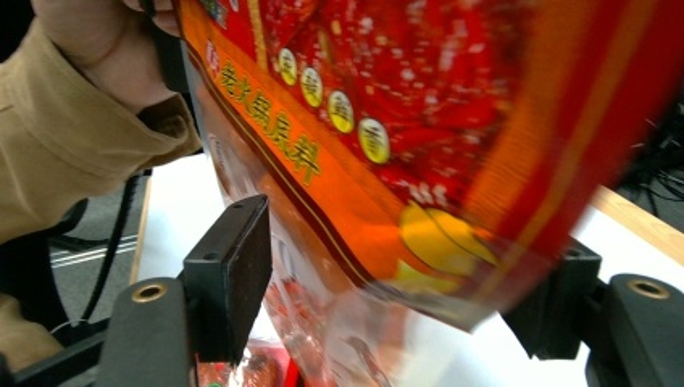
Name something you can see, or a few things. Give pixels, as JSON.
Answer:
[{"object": "pouch", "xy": [420, 152]}]

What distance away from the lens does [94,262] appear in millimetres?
1238

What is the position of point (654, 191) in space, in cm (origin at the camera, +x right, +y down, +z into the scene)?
(133.7, -1.0, 148.8)

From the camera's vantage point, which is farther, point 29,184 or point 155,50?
point 29,184

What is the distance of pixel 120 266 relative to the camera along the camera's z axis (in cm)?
121.5

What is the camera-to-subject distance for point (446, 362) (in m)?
0.274

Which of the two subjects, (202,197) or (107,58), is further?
(202,197)

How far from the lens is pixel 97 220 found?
1.412 meters

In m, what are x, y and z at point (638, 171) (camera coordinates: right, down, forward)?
(1.246, -0.091, 1.462)

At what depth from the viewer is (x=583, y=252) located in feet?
0.228

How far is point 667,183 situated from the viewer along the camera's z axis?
1.530 m

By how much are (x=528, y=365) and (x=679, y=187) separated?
181.0cm

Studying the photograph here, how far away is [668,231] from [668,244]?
0.026 meters

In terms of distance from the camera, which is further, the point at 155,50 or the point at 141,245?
the point at 141,245

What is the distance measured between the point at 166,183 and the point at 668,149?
6.459 ft

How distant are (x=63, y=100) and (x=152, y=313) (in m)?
0.227

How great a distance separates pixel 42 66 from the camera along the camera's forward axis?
20.9 cm

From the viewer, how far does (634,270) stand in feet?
1.108
